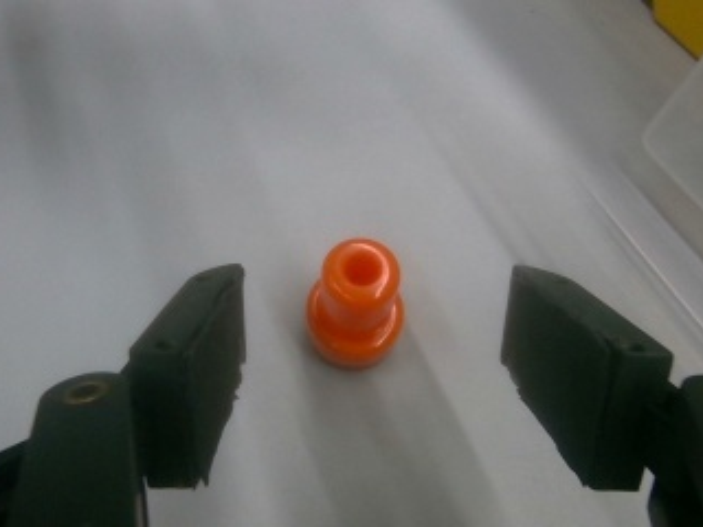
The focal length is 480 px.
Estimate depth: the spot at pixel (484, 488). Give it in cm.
12.1cm or so.
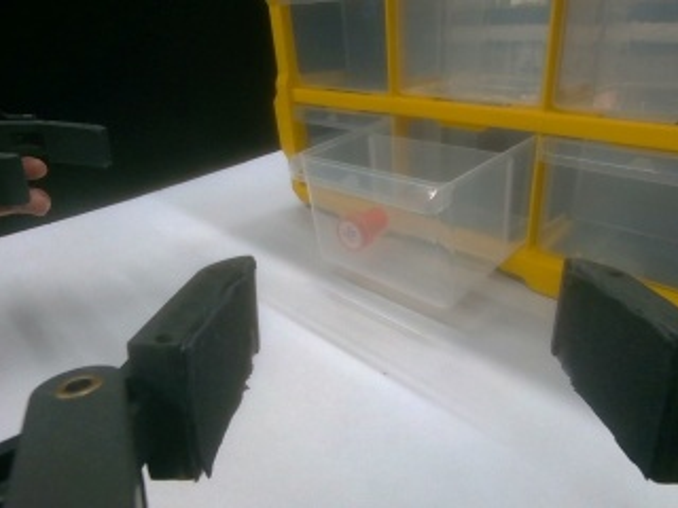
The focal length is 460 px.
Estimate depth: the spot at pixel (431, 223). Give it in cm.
24.4cm or so.
